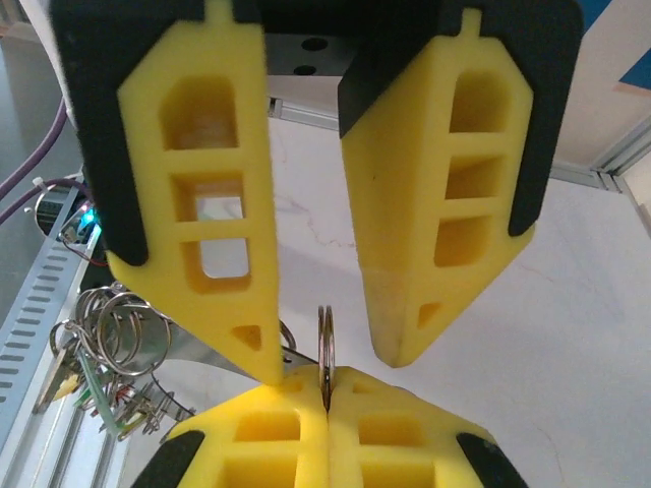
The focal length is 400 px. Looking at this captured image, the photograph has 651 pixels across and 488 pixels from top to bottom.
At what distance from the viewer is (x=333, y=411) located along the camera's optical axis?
7.0 centimetres

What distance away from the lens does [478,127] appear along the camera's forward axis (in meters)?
0.073

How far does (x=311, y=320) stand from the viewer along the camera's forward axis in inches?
16.58

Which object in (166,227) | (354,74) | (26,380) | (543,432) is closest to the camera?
(166,227)

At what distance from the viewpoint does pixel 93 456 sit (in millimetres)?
312

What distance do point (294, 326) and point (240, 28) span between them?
0.377 m

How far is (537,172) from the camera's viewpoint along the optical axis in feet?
0.235

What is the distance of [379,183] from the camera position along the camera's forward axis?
0.086 m

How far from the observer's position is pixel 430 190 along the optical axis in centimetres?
6.8

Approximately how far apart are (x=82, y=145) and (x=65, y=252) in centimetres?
40.7

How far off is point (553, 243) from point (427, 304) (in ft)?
1.944

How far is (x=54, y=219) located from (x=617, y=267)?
29.12 inches

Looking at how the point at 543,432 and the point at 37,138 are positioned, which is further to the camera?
the point at 37,138

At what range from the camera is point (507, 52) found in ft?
0.208

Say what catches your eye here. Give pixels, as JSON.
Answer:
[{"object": "keyring", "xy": [326, 340]}]

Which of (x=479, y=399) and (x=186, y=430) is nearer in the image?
(x=186, y=430)

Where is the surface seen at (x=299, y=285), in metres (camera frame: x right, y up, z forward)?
(-0.026, -0.045, 0.440)

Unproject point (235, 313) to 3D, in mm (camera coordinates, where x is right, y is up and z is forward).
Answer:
(-15, -12, 68)
